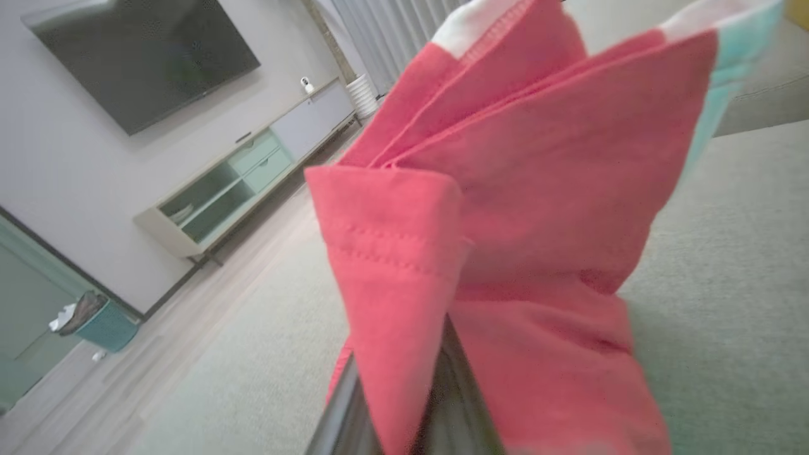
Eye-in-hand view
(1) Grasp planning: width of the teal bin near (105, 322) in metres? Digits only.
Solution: 0.26
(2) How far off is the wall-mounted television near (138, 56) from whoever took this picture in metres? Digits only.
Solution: 1.89
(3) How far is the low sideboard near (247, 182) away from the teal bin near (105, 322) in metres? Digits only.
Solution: 1.15
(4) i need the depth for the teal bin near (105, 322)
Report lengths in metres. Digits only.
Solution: 1.68
